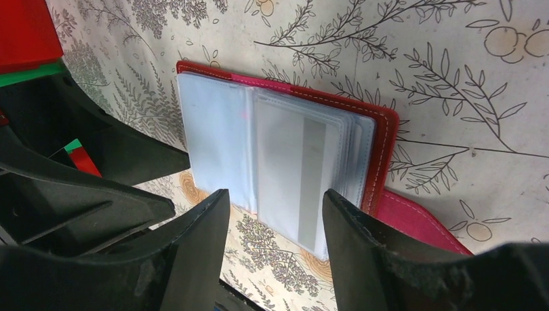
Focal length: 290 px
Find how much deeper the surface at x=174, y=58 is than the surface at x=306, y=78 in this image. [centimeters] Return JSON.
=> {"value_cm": 6.6}
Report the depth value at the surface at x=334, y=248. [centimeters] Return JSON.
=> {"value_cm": 11.8}
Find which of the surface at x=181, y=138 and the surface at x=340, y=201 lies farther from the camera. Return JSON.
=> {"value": "surface at x=181, y=138"}
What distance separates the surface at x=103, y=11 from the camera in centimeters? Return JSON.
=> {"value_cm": 25.8}
